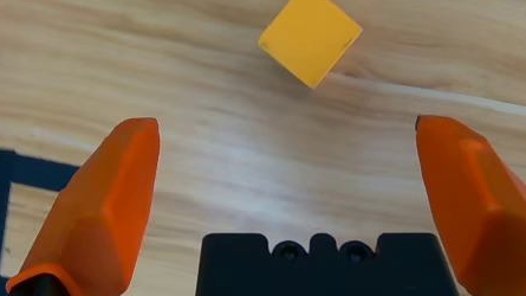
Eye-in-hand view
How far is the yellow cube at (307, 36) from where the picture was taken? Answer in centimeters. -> 23.6
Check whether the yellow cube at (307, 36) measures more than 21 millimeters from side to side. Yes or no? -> yes
